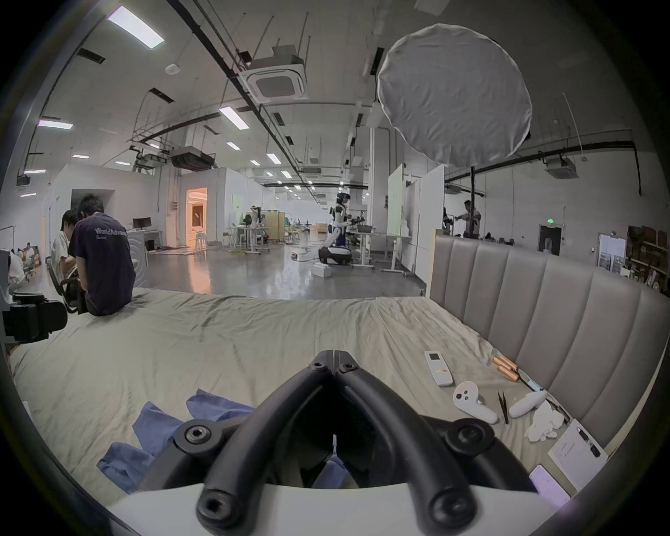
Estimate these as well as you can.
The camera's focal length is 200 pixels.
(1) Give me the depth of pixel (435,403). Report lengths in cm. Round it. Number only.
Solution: 35
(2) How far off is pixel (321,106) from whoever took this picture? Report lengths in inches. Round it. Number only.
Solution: 195
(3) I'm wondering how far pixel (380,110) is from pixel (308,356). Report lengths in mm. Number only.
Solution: 4637
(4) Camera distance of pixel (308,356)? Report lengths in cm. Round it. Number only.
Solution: 54
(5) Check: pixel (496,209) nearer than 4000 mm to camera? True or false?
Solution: False.
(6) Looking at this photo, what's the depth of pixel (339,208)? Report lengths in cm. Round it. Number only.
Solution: 399
